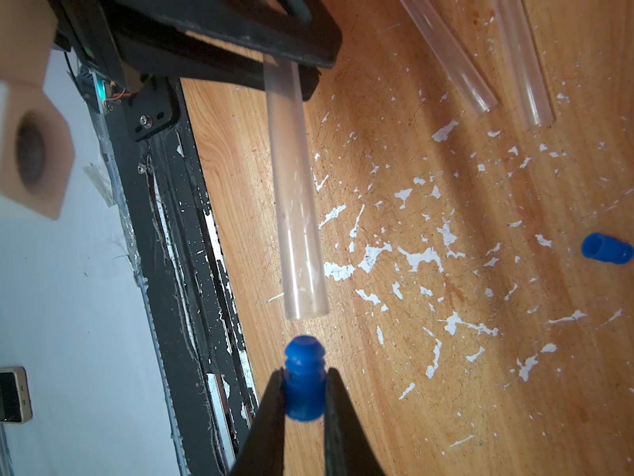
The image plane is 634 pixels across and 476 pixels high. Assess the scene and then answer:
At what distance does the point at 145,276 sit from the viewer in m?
0.32

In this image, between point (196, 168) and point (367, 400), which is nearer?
point (367, 400)

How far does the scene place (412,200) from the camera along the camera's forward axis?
0.22m

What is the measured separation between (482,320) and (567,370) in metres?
0.06

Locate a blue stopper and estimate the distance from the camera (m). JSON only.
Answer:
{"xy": [304, 380], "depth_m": 0.086}

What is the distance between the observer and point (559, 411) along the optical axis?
20.3 centimetres

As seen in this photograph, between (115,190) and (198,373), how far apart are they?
231mm

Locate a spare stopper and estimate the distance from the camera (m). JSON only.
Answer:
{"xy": [607, 249], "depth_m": 0.178}

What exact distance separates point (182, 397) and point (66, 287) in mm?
228

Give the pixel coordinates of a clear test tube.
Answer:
(296,198)

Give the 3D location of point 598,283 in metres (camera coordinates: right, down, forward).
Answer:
(0.193, 0.029, 0.192)

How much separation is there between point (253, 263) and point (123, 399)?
25.9cm

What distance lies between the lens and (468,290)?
21.6 centimetres

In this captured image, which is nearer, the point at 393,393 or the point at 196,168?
the point at 393,393

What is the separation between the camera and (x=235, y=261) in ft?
0.91

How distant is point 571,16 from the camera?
0.19 m

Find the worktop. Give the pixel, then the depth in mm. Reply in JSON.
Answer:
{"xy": [469, 392], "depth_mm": 220}

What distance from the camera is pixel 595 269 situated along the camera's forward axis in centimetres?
19.3

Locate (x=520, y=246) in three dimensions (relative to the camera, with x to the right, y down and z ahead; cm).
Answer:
(15.0, 0.6, 20.4)

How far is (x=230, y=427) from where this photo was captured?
0.29 m

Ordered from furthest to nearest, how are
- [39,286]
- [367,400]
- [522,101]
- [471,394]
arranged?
[39,286] > [367,400] > [471,394] > [522,101]
